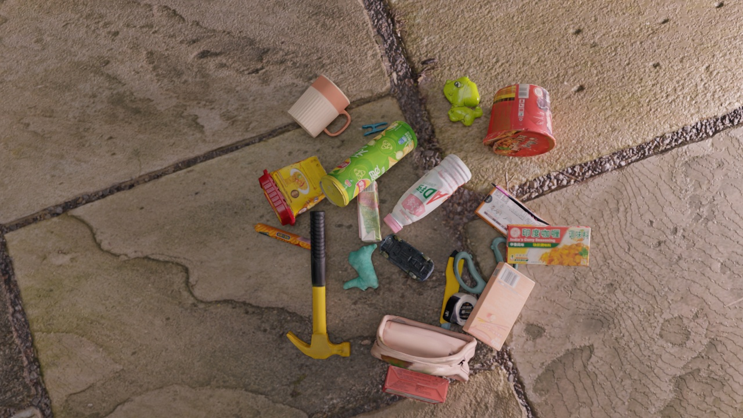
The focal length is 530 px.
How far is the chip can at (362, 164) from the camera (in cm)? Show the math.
Opposite edges: (325, 197), (412, 129)
True size across the line of sight ≈ 21.9 cm
Size in the image = √((412 − 325)² + (197 − 129)²) = 110 px
Distance from the camera = focal length × true size ÷ size in the image = 530 × 21.9 ÷ 110 = 105.5 cm
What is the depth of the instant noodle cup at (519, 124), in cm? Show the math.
Opposite edges: (519, 83), (519, 156)
True size across the line of sight ≈ 14.7 cm
Size in the image = 156 − 83 = 73 px
Distance from the camera = focal length × true size ÷ size in the image = 530 × 14.7 ÷ 73 = 106.7 cm
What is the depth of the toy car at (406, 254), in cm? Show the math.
Opposite edges: (382, 240), (430, 274)
True size across the line of sight ≈ 12.1 cm
Size in the image = √((430 − 382)² + (274 − 240)²) = 59 px
Distance from the camera = focal length × true size ÷ size in the image = 530 × 12.1 ÷ 59 = 108.7 cm
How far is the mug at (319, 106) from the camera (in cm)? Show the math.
Opposite edges: (304, 92), (344, 130)
True size across the line of sight ≈ 11.6 cm
Size in the image = √((344 − 304)² + (130 − 92)²) = 55 px
Distance from the camera = focal length × true size ÷ size in the image = 530 × 11.6 ÷ 55 = 111.8 cm
